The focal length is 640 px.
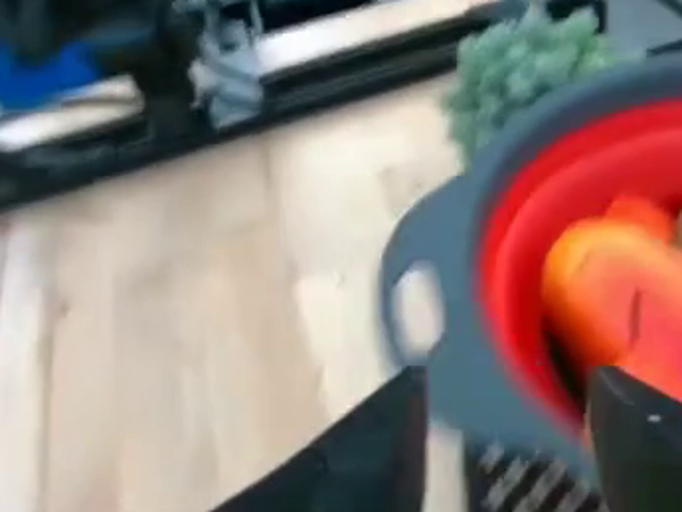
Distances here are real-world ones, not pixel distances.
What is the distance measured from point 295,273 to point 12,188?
1.033 ft

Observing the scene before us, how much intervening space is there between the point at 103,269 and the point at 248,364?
18.2 centimetres

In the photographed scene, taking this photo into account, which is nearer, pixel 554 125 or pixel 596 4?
pixel 554 125

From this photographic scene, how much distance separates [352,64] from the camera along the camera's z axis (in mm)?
692

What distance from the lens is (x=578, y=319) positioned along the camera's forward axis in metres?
0.20

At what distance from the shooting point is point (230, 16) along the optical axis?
223.5 cm

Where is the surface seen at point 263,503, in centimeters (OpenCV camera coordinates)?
(-0.7, 2.4, 6.3)

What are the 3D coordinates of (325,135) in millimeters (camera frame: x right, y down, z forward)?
(-12, -117, 640)

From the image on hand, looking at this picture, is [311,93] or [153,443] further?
[311,93]

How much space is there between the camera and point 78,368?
0.51 meters

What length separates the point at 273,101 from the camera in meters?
0.67

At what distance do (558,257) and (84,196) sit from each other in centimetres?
54.5

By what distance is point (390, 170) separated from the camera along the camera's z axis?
581 millimetres

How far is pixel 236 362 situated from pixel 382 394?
396mm

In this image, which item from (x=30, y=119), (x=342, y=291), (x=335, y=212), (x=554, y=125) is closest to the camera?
(x=554, y=125)

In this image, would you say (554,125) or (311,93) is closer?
(554,125)

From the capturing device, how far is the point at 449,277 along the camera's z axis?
19.8 cm

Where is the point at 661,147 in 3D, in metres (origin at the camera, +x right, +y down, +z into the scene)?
(0.134, -0.046, 0.253)

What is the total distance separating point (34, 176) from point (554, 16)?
529 millimetres

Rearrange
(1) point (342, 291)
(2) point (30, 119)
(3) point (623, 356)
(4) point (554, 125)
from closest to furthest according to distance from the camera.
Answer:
(3) point (623, 356) → (4) point (554, 125) → (1) point (342, 291) → (2) point (30, 119)

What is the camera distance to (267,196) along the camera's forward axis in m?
0.59

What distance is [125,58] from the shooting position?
59.0 centimetres

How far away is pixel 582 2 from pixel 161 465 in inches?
22.62
